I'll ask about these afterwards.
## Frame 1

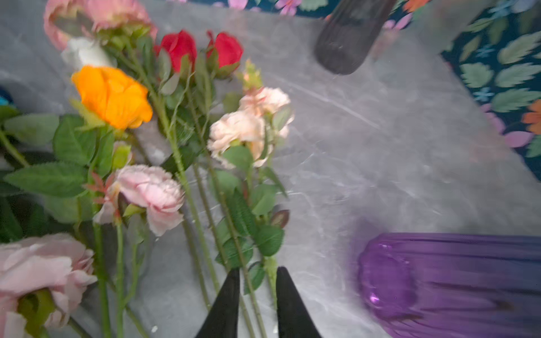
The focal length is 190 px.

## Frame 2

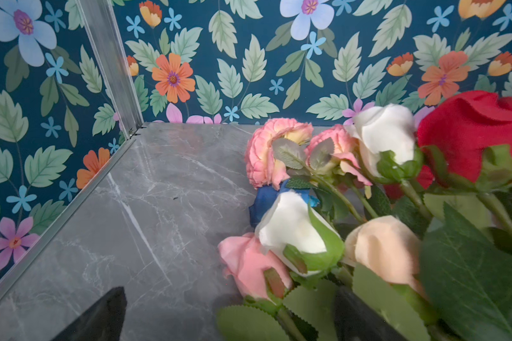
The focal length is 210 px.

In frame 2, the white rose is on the right.
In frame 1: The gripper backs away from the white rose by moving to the right.
